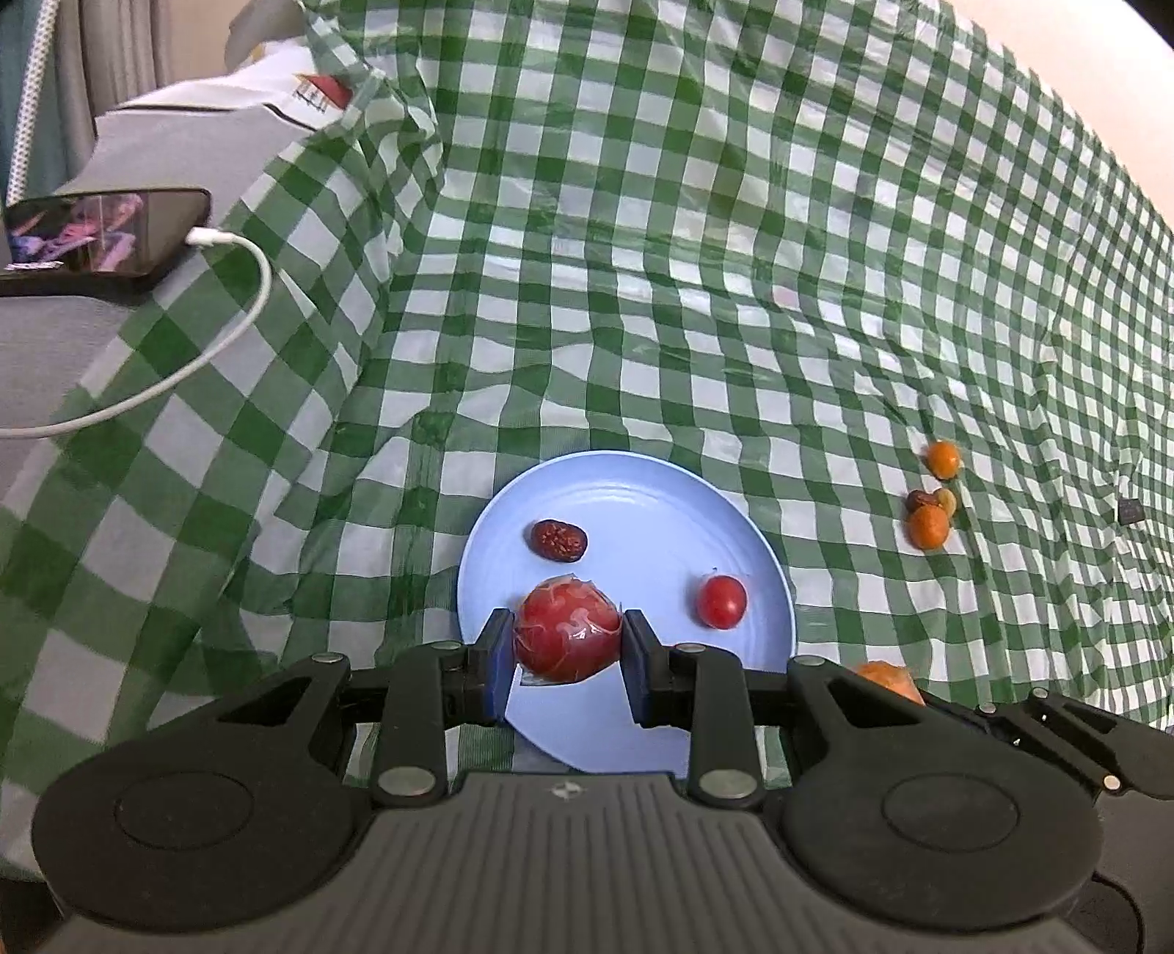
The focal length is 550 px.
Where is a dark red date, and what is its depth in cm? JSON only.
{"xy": [560, 541], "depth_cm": 30.4}
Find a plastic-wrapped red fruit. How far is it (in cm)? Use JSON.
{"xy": [569, 627], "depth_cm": 13.4}
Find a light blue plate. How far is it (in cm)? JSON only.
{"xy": [662, 528], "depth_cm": 34.0}
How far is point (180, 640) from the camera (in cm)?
15.6
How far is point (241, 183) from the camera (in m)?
0.235
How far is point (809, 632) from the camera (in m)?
0.327
